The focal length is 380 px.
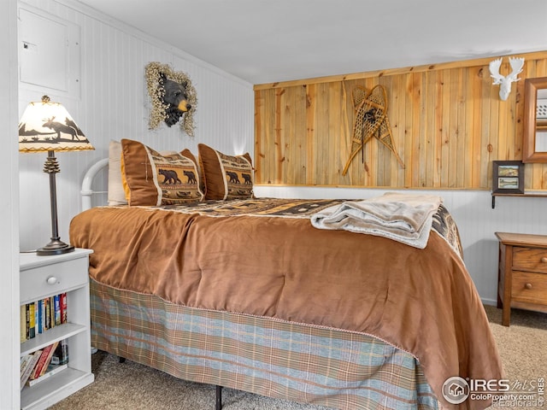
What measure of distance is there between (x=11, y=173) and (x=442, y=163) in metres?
3.49

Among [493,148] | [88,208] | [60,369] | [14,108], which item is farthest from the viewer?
[493,148]

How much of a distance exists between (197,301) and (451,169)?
292 centimetres

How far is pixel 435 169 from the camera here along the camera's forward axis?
367 cm

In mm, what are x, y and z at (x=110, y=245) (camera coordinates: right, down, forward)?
(-830, 207, 1927)

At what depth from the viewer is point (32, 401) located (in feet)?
5.33

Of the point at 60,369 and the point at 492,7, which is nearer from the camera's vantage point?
the point at 60,369

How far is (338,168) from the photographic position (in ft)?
13.5

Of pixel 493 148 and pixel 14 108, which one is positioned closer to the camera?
pixel 14 108

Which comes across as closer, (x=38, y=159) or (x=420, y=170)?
(x=38, y=159)

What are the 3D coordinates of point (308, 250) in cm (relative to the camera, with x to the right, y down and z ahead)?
(13, 17, 144)

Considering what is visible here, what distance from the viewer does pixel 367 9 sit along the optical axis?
2486 millimetres

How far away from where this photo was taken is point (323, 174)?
420 centimetres

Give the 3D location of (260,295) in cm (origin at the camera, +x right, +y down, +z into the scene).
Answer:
(-5, 36, 151)

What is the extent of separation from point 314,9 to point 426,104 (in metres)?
1.74

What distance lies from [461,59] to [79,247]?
348cm

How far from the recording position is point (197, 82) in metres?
3.51

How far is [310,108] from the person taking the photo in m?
4.21

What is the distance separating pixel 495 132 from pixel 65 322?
12.0ft

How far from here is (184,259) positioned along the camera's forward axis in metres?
1.70

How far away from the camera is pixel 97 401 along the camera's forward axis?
1735 mm

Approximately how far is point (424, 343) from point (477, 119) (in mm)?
2930

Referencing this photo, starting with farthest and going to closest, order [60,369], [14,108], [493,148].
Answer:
[493,148]
[60,369]
[14,108]
